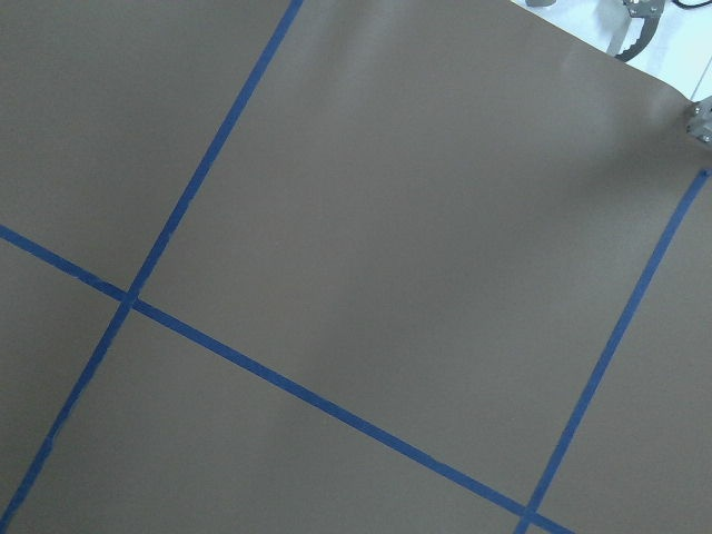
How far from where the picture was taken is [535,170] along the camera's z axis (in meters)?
0.467

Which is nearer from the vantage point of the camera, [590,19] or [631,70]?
[631,70]

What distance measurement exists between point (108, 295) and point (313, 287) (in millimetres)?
178

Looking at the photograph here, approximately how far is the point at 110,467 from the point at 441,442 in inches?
11.31

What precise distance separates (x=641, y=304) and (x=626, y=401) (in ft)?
0.288

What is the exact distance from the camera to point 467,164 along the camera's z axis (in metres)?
0.465

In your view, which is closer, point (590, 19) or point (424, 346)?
point (424, 346)

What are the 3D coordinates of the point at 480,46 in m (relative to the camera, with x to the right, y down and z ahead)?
(0.112, -0.203, 0.469)

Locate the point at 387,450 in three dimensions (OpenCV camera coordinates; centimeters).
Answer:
(2.7, 15.8, 45.4)

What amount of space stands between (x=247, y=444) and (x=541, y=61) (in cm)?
43.1

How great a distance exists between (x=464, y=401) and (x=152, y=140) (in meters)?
0.359

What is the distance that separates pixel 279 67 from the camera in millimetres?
463

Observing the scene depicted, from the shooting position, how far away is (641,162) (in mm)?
470

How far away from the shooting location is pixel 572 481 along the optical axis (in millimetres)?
458

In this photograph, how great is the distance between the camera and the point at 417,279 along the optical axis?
0.460 metres

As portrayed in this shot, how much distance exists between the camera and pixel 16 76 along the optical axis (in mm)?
455

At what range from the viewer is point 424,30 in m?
0.468

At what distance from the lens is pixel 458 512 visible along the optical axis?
454mm

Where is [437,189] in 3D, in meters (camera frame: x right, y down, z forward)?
(0.073, -0.072, 0.464)

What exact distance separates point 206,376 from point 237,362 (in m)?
0.030
